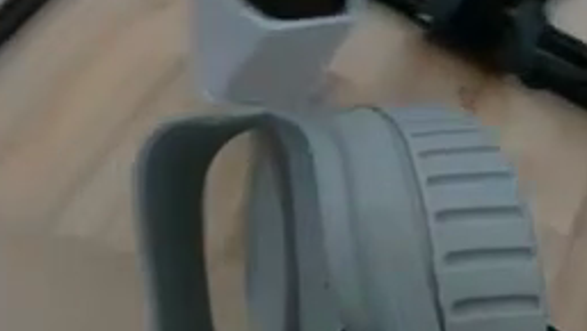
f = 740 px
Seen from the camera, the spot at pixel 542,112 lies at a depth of 76 cm.
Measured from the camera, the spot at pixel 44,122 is 64 cm away.
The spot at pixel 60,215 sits 60 cm from the camera.
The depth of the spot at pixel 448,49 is 79 cm.
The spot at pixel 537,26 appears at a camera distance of 77 cm.
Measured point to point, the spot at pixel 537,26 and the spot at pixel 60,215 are 51 cm apart.
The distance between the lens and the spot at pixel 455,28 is 77 cm.
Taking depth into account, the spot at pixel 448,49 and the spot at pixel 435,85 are 6 cm apart.
